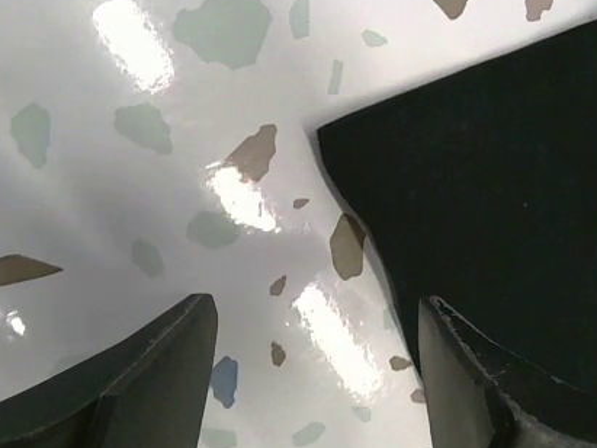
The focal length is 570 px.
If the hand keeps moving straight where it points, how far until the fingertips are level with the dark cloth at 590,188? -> 0.073 meters
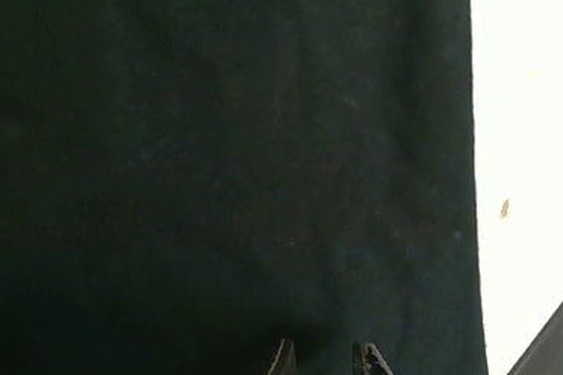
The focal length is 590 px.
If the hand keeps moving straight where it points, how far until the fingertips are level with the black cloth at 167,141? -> 0.007 meters
